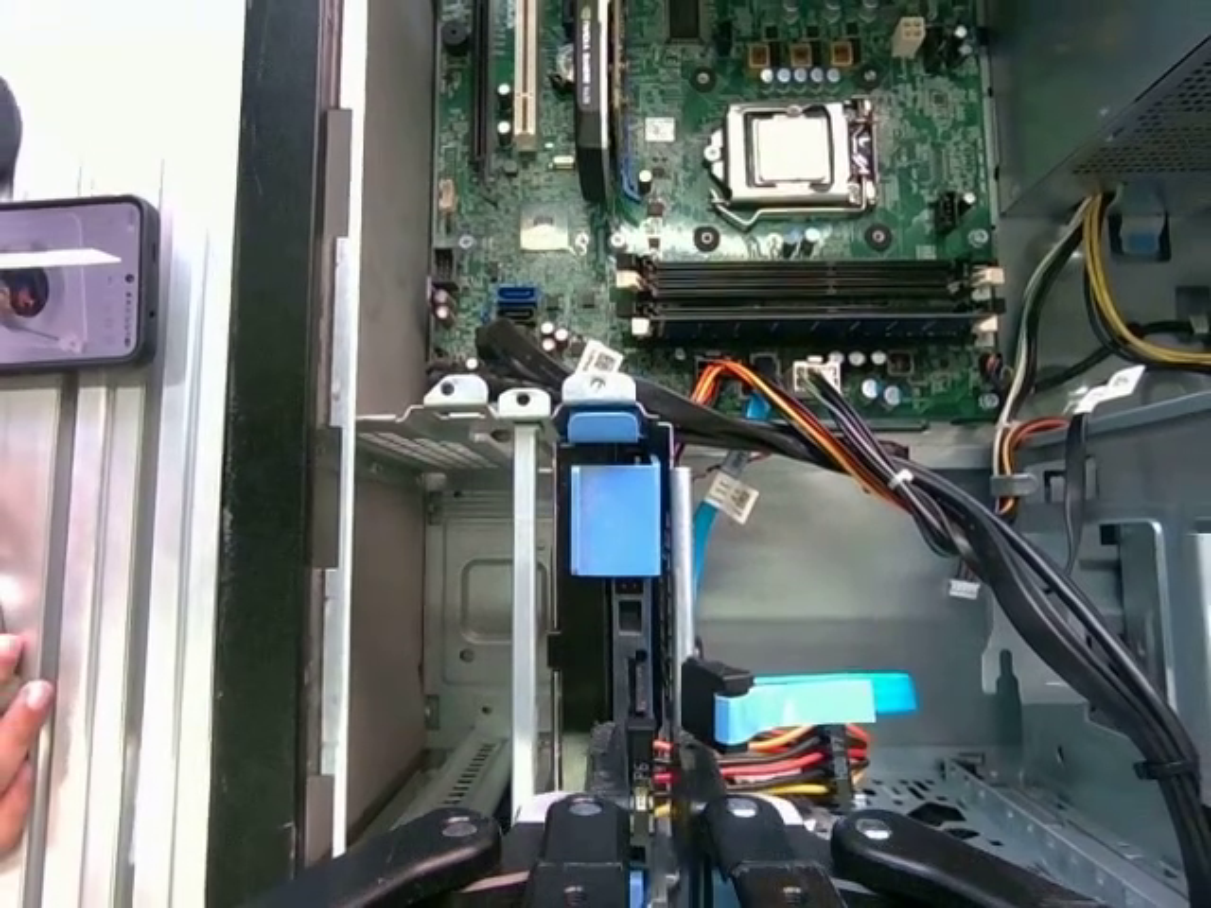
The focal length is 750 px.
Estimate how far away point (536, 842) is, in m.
0.107
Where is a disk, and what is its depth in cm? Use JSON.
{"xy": [617, 515], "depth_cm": 17.6}
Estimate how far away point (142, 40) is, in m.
0.360
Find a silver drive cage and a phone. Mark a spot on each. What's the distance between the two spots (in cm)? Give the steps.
Silver drive cage: pixel (475, 566), depth ~ 32.9 cm
Phone: pixel (76, 286), depth ~ 33.5 cm
Gap across the image ~ 22.1 cm
Depth gap = 33.5 - 32.9 = 0.6 cm
Total distance = sqrt(gap across the image**2 + depth gap**2) = sqrt(22.1**2 + 0.6**2) = 22.1 cm
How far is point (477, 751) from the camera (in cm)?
29.3
